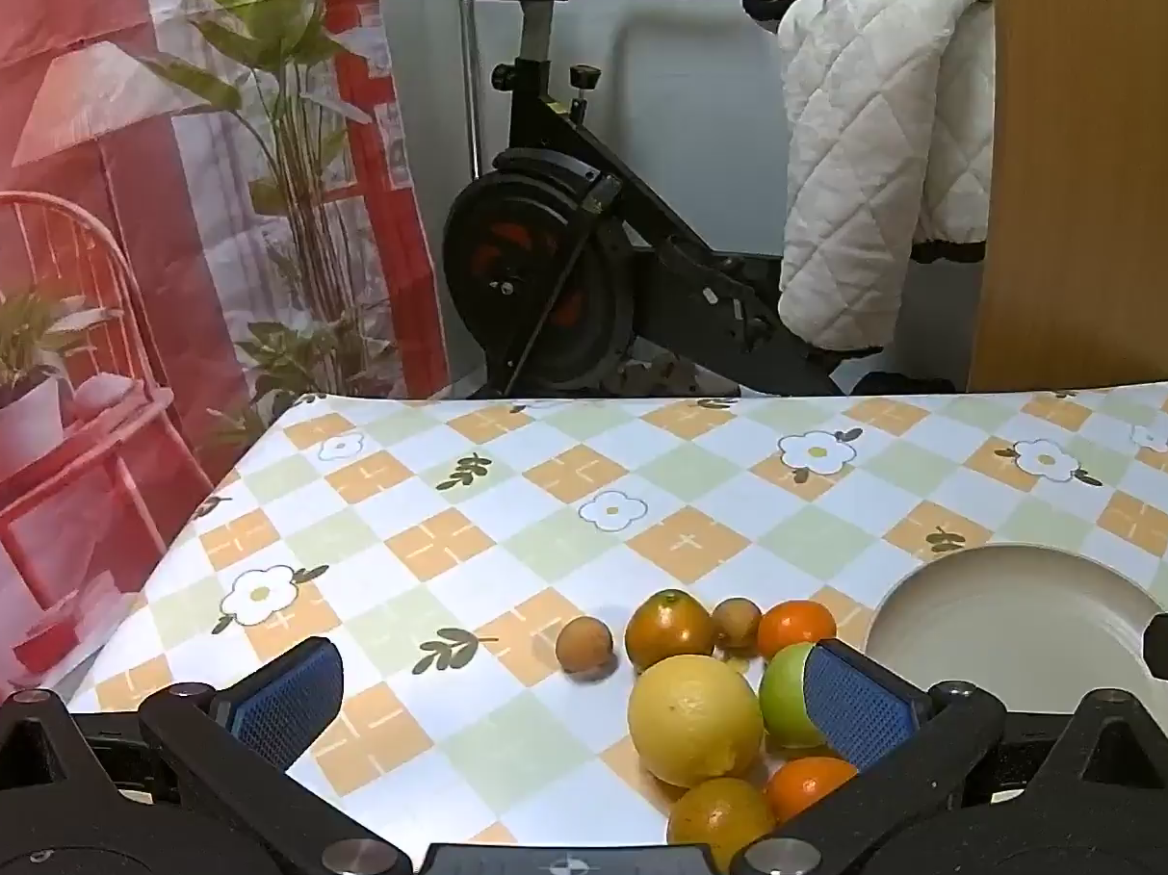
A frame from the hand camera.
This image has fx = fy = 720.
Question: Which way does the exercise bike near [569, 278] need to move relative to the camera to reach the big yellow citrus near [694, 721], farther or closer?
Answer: closer

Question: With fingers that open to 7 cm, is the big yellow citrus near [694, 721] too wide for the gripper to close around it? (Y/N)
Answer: N

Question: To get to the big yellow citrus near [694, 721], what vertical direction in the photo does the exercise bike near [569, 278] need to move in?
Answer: down

